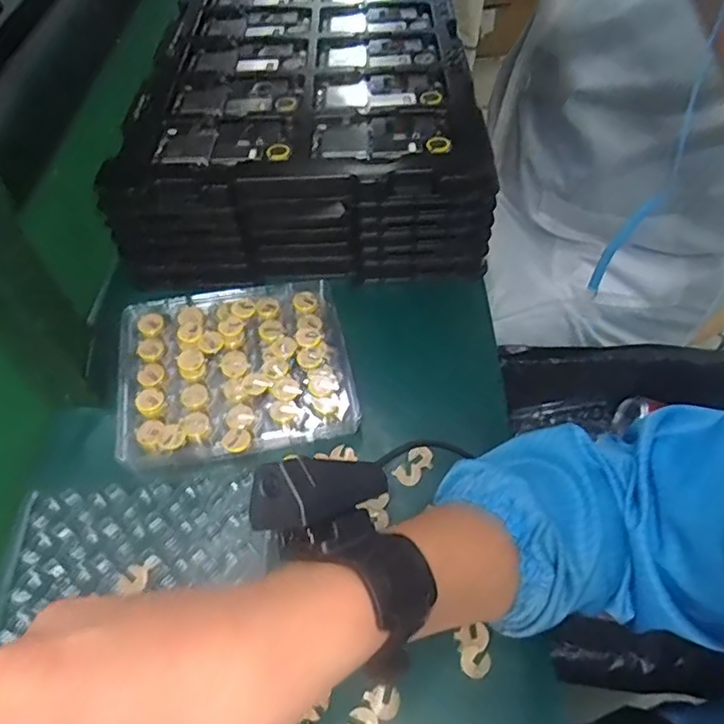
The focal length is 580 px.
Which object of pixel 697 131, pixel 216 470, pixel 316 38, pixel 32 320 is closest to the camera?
pixel 32 320

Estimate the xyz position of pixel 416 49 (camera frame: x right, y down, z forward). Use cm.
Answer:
(5.8, -33.2, 61.3)

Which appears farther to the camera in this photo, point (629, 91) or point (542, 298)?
point (542, 298)

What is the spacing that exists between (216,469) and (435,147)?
12.81 inches

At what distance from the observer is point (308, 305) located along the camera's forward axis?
0.48 m

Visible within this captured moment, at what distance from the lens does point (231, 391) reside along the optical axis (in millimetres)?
435

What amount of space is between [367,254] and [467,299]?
0.10m

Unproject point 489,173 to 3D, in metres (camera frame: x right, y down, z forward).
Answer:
(0.105, -0.155, 0.475)

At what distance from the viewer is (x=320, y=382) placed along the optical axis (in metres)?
0.43

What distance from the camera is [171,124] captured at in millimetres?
538

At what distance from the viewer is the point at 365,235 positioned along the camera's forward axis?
19.84 inches

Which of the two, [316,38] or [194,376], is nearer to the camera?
[194,376]

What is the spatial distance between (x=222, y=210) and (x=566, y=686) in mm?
489

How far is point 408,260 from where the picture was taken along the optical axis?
525 millimetres

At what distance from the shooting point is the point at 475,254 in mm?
524

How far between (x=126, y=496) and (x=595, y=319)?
548 mm

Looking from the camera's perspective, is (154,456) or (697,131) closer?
(154,456)

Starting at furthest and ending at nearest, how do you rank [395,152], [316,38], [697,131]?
[316,38] → [697,131] → [395,152]

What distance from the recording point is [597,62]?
1.833 ft

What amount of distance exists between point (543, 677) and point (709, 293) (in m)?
0.55

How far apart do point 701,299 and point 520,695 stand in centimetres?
56.0

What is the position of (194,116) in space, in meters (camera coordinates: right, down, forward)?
(-0.158, -0.232, 0.545)

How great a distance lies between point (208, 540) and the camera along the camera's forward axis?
15.36 inches
